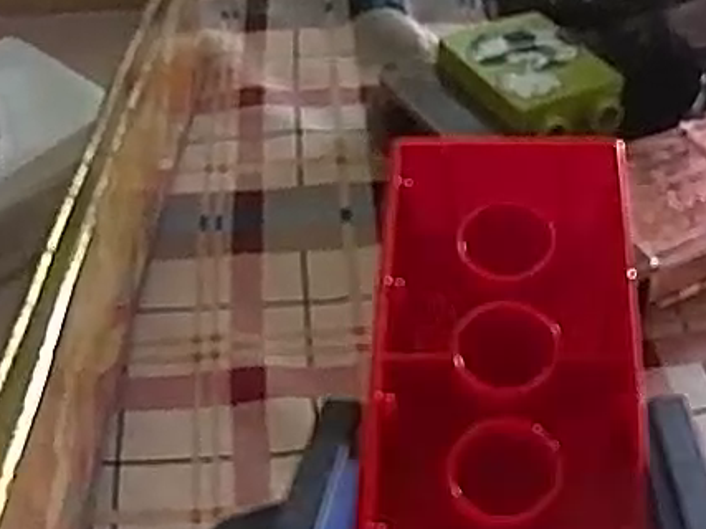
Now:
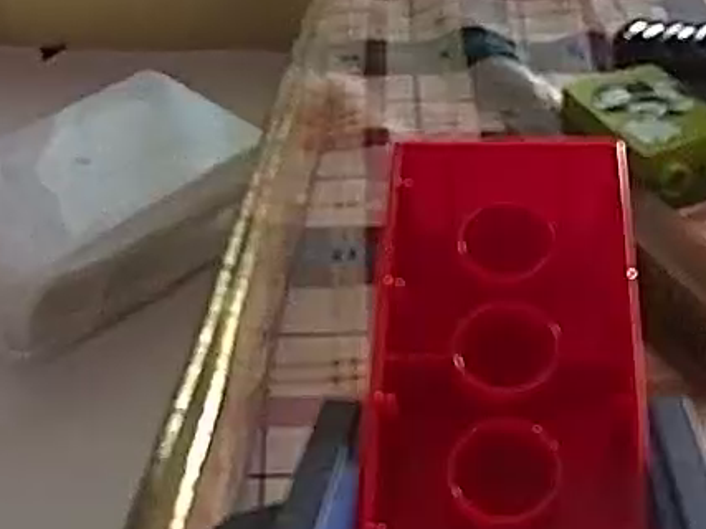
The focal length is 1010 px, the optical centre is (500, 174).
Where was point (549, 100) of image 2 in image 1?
[428, 51]
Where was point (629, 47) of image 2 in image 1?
out of view
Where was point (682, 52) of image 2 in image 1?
out of view
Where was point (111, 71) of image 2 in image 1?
out of view
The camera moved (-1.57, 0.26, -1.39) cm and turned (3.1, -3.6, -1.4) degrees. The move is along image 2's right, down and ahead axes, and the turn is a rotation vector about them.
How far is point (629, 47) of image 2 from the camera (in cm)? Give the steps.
Same point in image 1: out of view, so can't triangulate
Estimated depth ≈ 28.9 cm
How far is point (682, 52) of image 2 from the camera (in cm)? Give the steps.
Same point in image 1: out of view, so can't triangulate
Estimated depth ≈ 27.8 cm
